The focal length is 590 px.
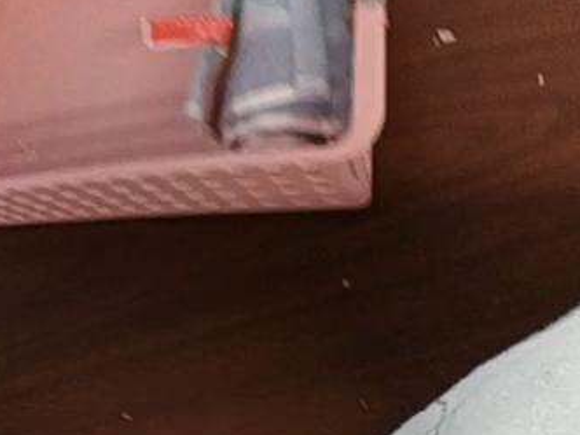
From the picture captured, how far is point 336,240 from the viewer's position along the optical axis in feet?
0.921

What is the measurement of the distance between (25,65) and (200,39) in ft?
0.593

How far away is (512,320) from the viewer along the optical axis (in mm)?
249

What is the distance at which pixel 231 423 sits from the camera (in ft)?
0.876

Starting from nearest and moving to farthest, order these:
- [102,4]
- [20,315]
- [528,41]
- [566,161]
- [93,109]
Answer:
[566,161] → [528,41] → [20,315] → [93,109] → [102,4]

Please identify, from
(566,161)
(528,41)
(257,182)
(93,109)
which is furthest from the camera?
(93,109)

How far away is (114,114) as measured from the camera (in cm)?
33.3

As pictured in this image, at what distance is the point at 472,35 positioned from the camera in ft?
0.969

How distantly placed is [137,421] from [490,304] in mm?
182

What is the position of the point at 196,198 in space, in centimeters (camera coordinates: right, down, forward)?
(-4.3, -0.9, 26.8)

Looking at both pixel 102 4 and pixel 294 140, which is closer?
pixel 294 140

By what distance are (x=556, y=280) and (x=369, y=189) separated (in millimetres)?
97

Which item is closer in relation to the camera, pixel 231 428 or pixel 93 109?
pixel 231 428

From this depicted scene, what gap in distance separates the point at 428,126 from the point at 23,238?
0.241 metres

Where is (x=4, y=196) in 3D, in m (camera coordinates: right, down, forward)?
(-0.138, -0.013, 0.263)

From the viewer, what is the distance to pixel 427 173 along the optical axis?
27.9 centimetres

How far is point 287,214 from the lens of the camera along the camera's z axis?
29.1 cm

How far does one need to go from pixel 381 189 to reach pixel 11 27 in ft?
0.971

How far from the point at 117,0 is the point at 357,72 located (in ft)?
0.731

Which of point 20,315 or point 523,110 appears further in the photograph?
point 20,315

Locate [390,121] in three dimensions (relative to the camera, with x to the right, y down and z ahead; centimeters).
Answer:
(5.1, -4.9, 29.2)

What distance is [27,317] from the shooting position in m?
0.314

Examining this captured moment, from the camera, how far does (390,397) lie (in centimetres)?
25.2
